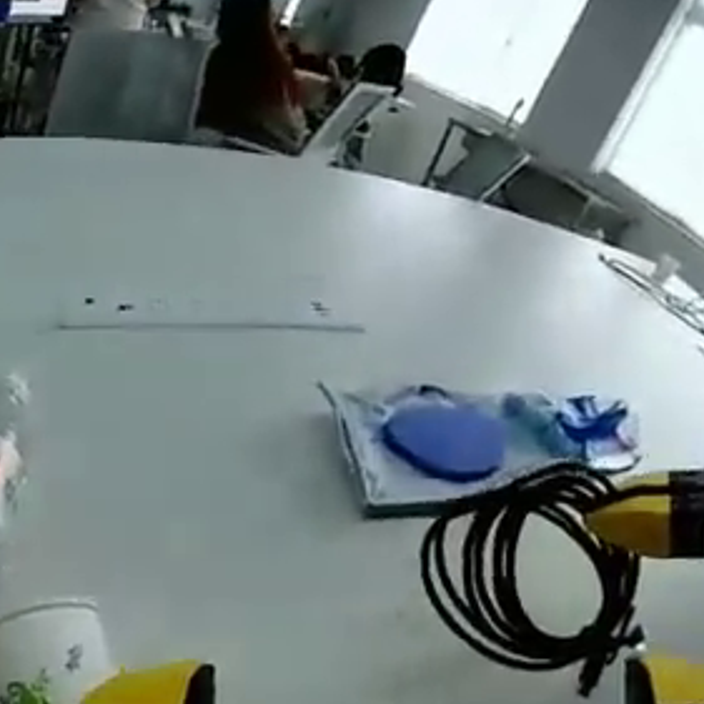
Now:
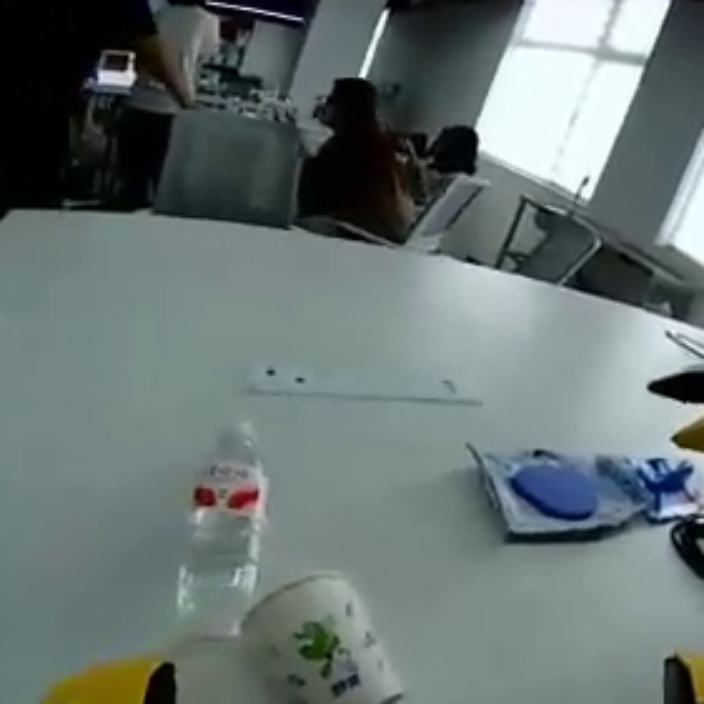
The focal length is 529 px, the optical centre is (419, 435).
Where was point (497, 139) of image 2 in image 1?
[428, 62]
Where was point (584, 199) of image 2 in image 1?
[518, 123]
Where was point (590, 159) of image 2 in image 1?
[524, 83]
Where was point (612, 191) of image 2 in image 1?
[547, 116]
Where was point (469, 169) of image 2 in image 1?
[394, 87]
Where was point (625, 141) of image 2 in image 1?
[563, 66]
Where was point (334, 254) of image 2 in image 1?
[210, 166]
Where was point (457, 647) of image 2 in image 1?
[277, 682]
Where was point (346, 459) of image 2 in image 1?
[160, 409]
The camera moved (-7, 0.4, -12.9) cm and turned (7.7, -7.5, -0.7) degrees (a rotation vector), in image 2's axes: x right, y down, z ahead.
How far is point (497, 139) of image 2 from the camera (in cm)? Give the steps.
Same point in image 1: (428, 62)
Lens distortion: too large to triangulate
Estimated depth ≈ 401.1 cm
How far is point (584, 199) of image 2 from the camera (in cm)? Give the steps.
Same point in image 1: (518, 123)
Lens distortion: too large to triangulate
Estimated depth ≈ 319.2 cm
